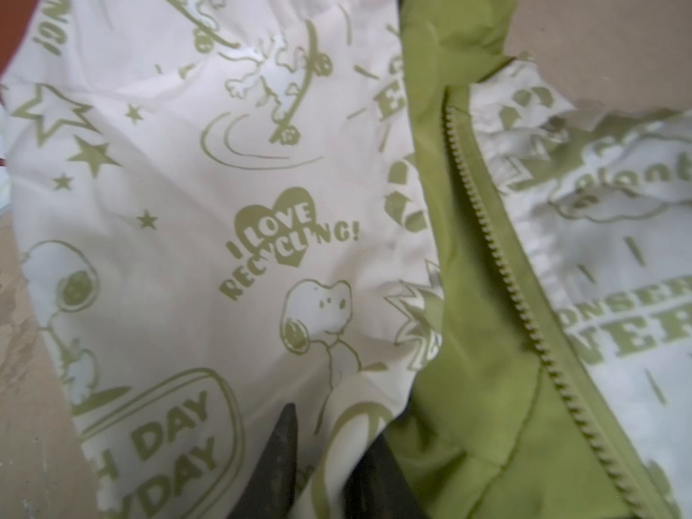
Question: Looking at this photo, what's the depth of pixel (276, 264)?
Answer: 13.6 centimetres.

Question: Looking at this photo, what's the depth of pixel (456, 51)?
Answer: 15.9 centimetres.

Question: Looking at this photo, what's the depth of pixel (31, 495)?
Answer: 13.8 centimetres.

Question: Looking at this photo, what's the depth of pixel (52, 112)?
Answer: 12.1 centimetres.

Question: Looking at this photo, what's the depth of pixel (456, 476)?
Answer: 9.8 centimetres.

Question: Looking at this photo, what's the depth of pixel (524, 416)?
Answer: 10.3 centimetres.

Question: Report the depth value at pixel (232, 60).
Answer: 16.2 centimetres.

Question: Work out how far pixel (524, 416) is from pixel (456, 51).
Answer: 16.3 centimetres.

